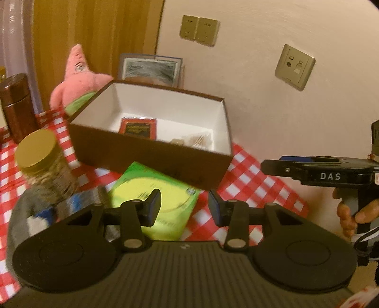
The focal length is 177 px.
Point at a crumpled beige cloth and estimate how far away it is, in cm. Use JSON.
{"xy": [194, 140], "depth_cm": 50.8}
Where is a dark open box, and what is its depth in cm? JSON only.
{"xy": [142, 154], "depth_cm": 32.8}
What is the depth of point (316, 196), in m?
0.38
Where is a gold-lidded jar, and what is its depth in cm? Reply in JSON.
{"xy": [40, 152], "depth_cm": 21.5}
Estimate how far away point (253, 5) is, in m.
0.32
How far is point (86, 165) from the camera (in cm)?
37.8
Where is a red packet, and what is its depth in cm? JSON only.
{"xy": [137, 128], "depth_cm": 50.6}
